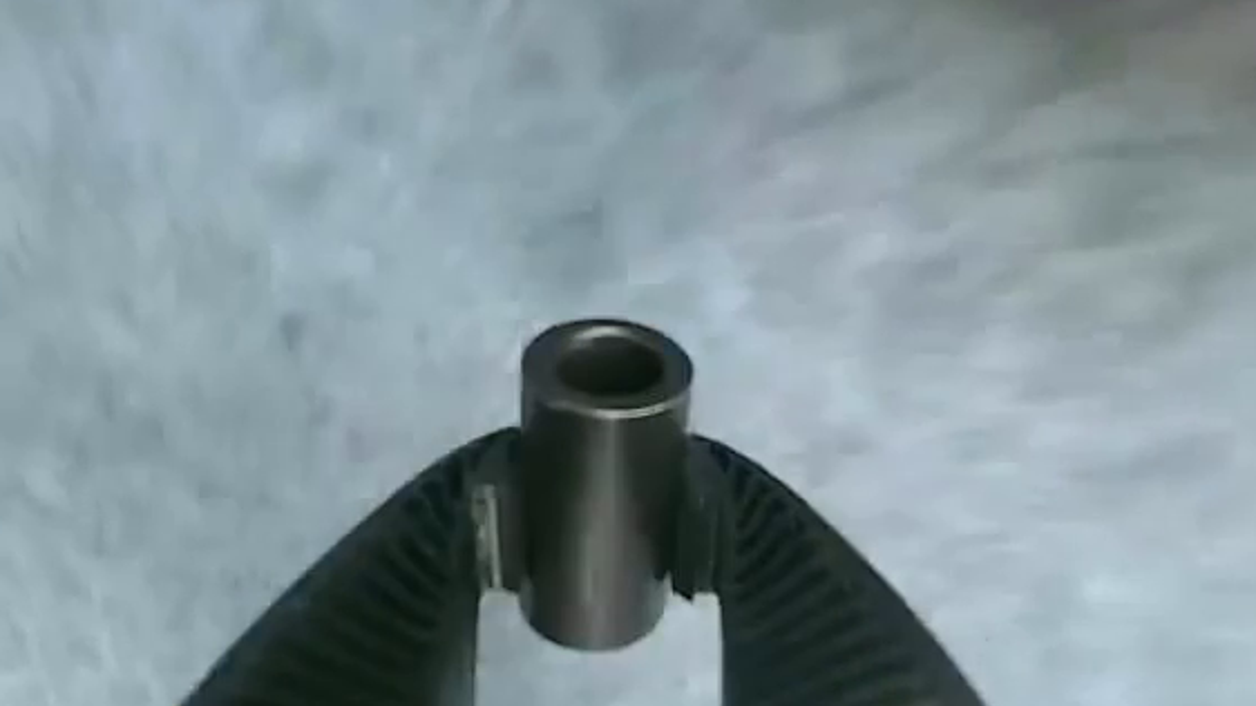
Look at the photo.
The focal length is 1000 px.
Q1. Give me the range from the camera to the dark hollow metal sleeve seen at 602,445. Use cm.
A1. Around 10.7 cm.

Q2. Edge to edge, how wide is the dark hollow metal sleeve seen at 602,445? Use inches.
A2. Maybe 0.7 in.

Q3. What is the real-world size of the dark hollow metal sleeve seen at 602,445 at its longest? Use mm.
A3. Looks like 39 mm.

